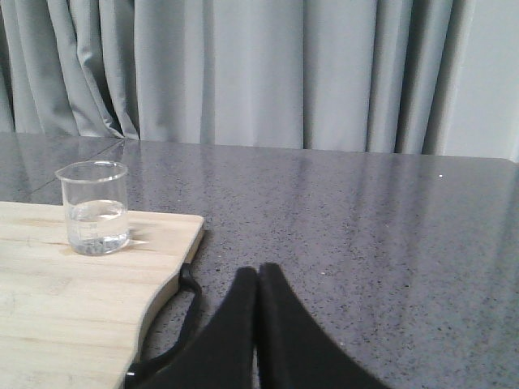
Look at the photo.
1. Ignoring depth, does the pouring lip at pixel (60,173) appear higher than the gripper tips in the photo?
yes
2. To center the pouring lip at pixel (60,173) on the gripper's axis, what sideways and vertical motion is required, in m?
0.147 meters to the left, then 0.025 meters down
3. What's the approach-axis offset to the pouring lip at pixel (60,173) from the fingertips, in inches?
7.2 inches
